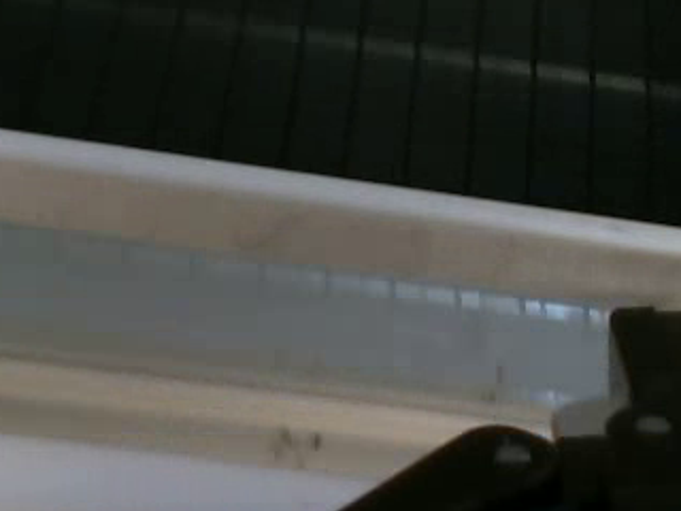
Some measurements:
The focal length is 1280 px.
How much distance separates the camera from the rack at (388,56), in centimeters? 50.9cm
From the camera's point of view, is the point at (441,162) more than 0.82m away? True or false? false
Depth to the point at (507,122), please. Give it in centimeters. 50.0cm
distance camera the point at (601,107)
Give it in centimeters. 50.5cm
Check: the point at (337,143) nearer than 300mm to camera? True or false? false
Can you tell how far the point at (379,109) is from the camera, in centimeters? 49.7cm
